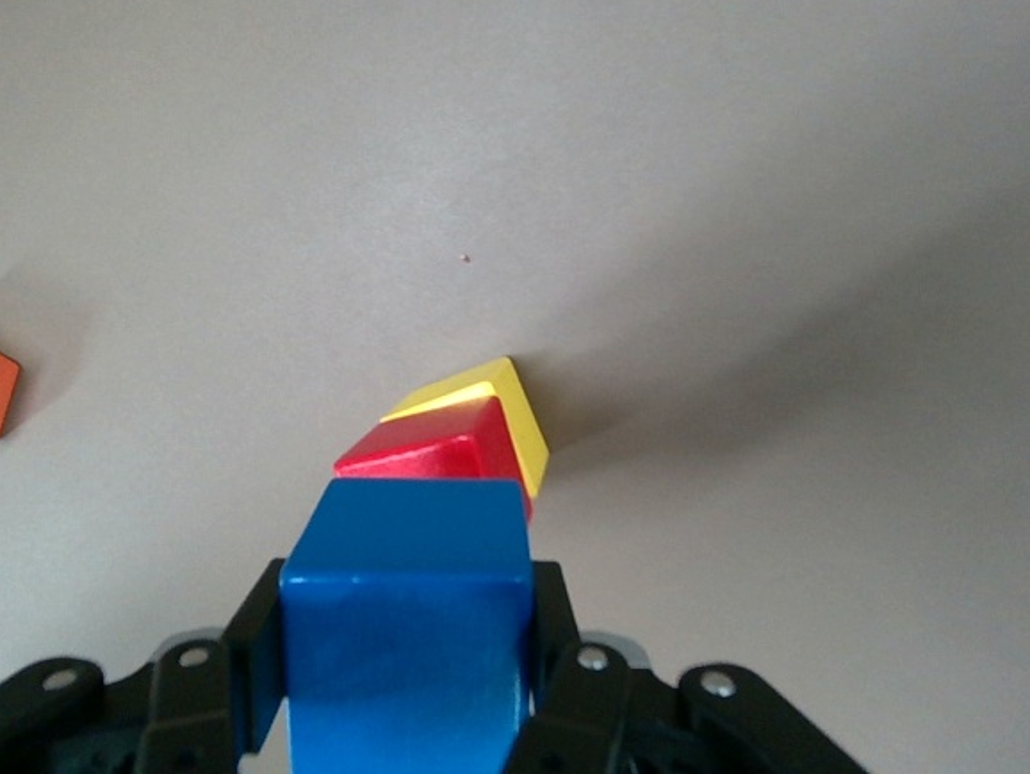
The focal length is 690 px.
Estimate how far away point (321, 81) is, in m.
0.301
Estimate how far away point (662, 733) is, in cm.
10.4
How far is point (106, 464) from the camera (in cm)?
36.6
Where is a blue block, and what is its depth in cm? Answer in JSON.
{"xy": [405, 605], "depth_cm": 13.1}
